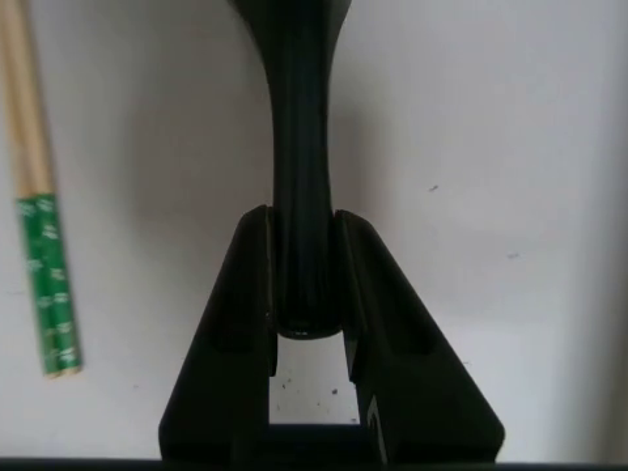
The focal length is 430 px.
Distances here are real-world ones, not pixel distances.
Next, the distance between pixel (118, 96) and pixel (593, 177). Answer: 198 millimetres.
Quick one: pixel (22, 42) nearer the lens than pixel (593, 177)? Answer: Yes.
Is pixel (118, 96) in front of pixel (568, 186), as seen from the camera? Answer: Yes.
